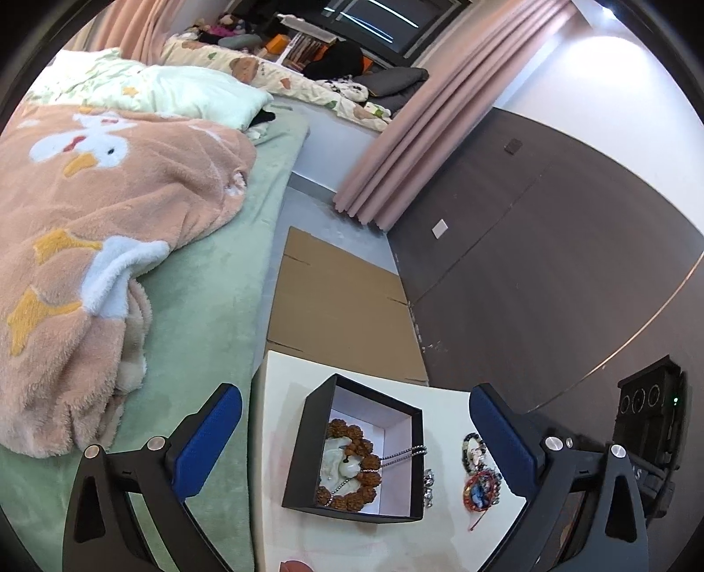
Input: What depth does the camera see the surface at (214, 279) at? (Unit: cm) Just the number.
Output: 28.6
Input: Taking the surface at (269, 481) as the closer one, how much farther is the surface at (456, 346)? (Unit: cm) Just the number.
Output: 85.0
Input: How much distance separates the camera from the surface at (379, 210)? (Unit: cm) Just the number.
Output: 164.7
Input: Distance of the surface at (467, 277) from camera < 40 cm? True or false?
Output: false
Input: From where this photo was taken, how far away is the surface at (178, 431)? (Unit: cm) Just the number.
Output: 6.8
